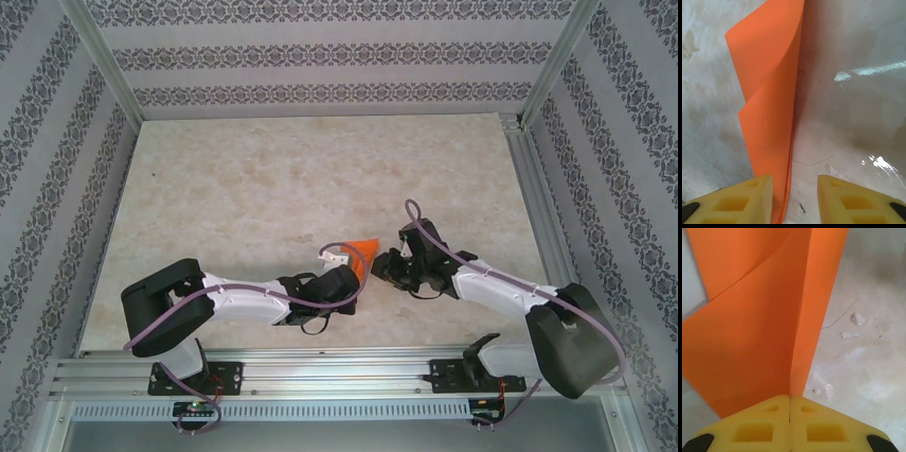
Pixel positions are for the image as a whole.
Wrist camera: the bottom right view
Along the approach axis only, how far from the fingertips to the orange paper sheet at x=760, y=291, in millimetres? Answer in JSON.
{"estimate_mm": 35}
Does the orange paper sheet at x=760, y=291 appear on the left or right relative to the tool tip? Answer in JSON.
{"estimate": "left"}
